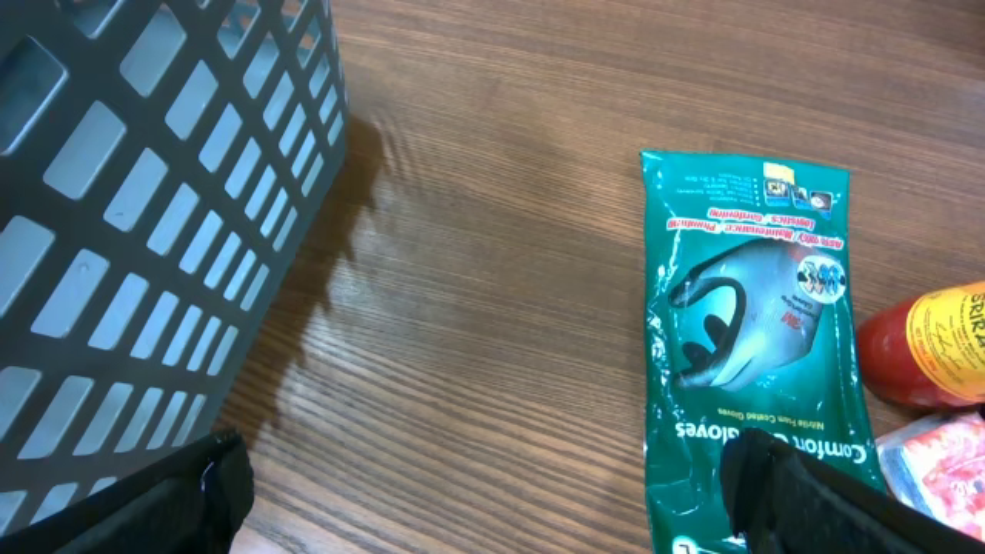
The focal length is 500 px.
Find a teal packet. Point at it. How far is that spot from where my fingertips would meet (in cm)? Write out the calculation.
Where the fingertips would meet: at (489, 455), depth ≈ 9.5 cm
Teal packet: at (750, 330), depth ≈ 29.8 cm
Ahead = object depth − fingertip depth = 29.8 − 9.5 = 20.3 cm
Right of the fingertips ≈ 15.5 cm
Down from the fingertips ≈ -0.3 cm
Straight-line distance = √(ahead² + right² + down²) = √(20.3² + 15.5² + (-0.3)²) = 25.5 cm
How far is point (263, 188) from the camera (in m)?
0.235
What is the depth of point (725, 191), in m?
0.324
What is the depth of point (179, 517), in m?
0.075
